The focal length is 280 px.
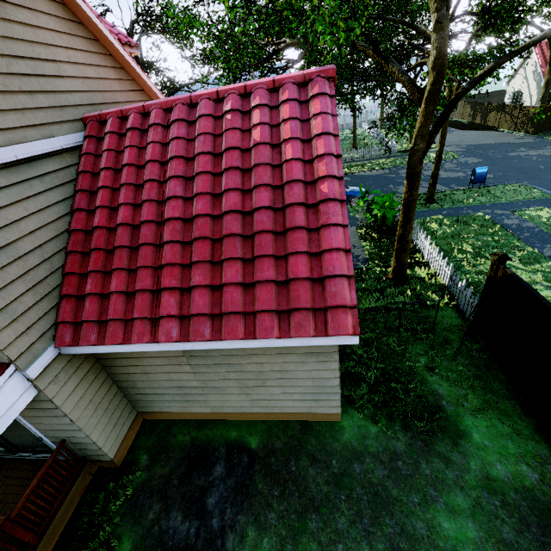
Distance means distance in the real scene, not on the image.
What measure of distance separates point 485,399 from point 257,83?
8.23 metres

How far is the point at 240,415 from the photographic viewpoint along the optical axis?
6586mm

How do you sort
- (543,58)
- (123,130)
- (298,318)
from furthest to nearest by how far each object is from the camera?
(543,58), (123,130), (298,318)

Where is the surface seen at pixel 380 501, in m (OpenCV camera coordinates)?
(1.92, 4.10, 5.00)

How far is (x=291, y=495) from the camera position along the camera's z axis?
5.29m

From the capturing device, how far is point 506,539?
4293 mm

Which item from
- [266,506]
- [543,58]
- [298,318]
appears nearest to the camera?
[298,318]

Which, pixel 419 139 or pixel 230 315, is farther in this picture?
pixel 419 139

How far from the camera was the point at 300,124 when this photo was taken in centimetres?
496

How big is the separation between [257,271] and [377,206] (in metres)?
9.51

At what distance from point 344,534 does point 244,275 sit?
475 cm

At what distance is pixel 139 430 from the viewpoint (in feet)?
22.6

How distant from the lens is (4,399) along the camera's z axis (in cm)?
416

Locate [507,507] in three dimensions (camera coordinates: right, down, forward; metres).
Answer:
(3.86, 3.86, 4.59)

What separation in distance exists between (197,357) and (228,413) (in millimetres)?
2040

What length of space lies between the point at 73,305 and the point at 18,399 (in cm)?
161

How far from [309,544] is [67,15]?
11.2m

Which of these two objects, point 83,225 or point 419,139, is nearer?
point 83,225

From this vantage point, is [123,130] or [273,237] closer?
[273,237]

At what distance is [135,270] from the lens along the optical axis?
4953mm

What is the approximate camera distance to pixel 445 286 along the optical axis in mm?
9336

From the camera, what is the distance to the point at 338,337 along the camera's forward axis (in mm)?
4141

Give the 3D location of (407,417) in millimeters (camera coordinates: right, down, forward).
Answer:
(2940, 3151, 6129)
